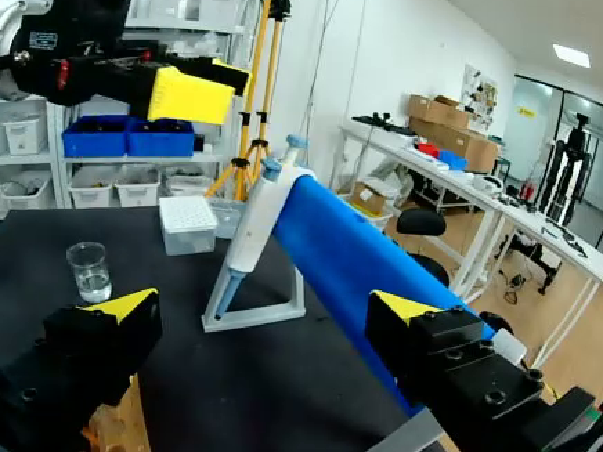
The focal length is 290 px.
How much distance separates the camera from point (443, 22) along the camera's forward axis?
2673 mm

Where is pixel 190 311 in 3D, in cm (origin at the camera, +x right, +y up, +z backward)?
(-17.2, -14.0, -42.7)

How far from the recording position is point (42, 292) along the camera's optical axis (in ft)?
1.12

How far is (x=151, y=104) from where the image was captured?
0.12 metres

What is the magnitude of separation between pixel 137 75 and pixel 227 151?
1877 mm

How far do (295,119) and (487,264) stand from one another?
222.2 centimetres

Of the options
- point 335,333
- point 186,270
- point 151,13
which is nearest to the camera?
point 335,333

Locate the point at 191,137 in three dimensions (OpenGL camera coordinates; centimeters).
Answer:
(-65.8, 52.8, -161.1)

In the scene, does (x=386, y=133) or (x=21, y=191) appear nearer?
(x=21, y=191)

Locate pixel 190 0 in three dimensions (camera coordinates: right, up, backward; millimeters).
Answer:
(-638, 1349, -1273)

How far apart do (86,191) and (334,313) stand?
1901mm

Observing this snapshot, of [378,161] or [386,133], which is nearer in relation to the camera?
[386,133]

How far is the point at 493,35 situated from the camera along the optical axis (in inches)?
122.83

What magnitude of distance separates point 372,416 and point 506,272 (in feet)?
8.62

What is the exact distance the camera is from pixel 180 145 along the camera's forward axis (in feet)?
5.26

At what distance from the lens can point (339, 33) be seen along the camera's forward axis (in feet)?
7.40

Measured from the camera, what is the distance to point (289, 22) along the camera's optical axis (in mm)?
2004

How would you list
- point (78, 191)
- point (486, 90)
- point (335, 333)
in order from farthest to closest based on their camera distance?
point (486, 90) > point (78, 191) > point (335, 333)

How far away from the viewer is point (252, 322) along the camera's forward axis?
16.94 inches

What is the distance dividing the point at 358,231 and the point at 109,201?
1954mm

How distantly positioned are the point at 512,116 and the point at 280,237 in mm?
6006

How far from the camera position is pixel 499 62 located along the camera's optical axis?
353.9 centimetres
